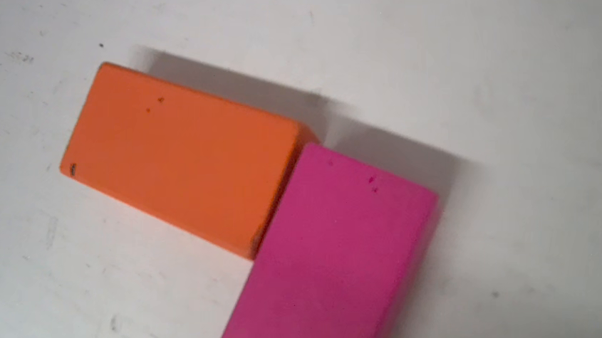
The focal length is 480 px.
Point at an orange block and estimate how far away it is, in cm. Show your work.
Position in the image: (181, 153)
Opposite edges: (154, 216), (211, 94)
Apparent span = √((211 - 154)² + (216 - 94)²) = 135 px
Real span ≈ 2.9 cm
Depth = focal length · real span / apparent span = 480 · 2.9 / 135 = 10.3 cm
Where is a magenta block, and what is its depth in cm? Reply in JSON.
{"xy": [310, 324], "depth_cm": 9.2}
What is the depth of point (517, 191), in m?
0.096
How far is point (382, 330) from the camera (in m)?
0.090
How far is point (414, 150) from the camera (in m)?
0.104
